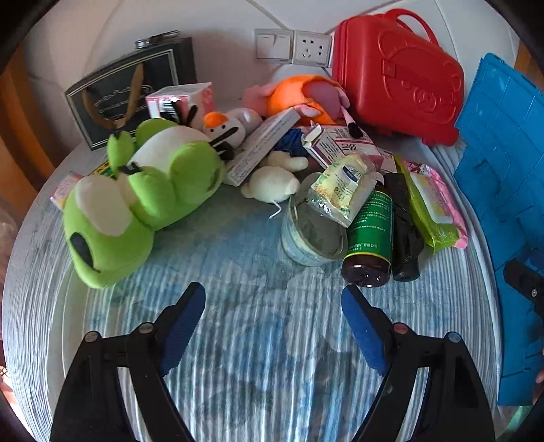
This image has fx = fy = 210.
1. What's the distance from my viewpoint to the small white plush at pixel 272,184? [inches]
I'd say 8.2 in.
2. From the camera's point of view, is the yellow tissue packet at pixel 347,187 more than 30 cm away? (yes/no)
No
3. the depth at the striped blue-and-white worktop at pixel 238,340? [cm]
Around 17.1 cm.
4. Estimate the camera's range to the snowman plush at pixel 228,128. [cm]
Estimated at 20.9 cm.
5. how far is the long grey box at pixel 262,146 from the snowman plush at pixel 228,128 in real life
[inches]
Best guess: 1.7 in.
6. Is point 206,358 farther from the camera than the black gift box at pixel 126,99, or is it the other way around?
The black gift box at pixel 126,99 is further.
